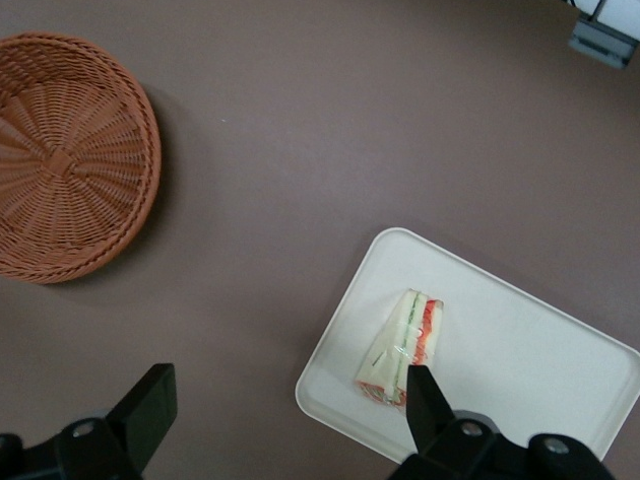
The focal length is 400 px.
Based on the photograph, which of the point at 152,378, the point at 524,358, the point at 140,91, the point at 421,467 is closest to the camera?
the point at 421,467

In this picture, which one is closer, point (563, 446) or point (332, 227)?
point (563, 446)

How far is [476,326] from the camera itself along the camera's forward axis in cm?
48.8

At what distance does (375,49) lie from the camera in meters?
0.495

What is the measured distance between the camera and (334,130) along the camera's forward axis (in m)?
0.498

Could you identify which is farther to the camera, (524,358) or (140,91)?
(524,358)

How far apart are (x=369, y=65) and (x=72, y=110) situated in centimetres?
37.8

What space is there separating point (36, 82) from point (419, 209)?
51.3 cm

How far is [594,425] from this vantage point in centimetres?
47.9

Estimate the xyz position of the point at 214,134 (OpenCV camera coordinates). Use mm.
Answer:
(-134, -135, 505)

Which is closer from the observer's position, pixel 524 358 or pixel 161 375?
pixel 161 375

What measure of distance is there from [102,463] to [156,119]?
49.5 centimetres

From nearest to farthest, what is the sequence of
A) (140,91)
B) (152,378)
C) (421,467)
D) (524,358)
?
1. (421,467)
2. (152,378)
3. (140,91)
4. (524,358)

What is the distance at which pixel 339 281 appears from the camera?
498 mm

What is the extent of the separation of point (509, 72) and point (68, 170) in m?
0.568

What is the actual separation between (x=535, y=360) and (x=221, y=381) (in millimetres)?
397

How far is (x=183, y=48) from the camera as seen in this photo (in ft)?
1.665

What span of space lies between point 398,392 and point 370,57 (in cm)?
39.6

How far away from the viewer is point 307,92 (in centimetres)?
50.0

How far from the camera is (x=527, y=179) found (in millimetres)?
485

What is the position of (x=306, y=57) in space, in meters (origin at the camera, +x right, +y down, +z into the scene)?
(-0.017, -0.231, 0.500)

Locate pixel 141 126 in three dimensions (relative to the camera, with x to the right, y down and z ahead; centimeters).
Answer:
(-21.0, -13.4, 46.6)

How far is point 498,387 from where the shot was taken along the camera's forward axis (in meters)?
0.487
